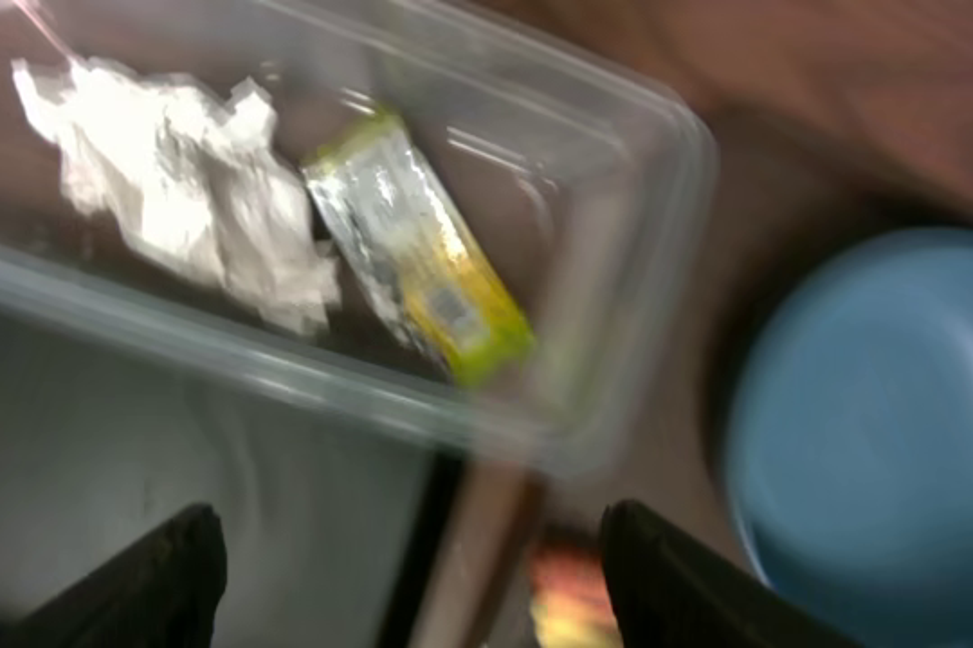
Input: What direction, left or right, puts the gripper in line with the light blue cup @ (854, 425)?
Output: right
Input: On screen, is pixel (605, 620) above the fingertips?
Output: no
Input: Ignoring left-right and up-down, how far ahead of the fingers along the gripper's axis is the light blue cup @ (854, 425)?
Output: 185 mm
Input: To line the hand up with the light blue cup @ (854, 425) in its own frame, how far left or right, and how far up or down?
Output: right 240 mm; down 114 mm
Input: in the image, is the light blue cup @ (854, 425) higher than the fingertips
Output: yes
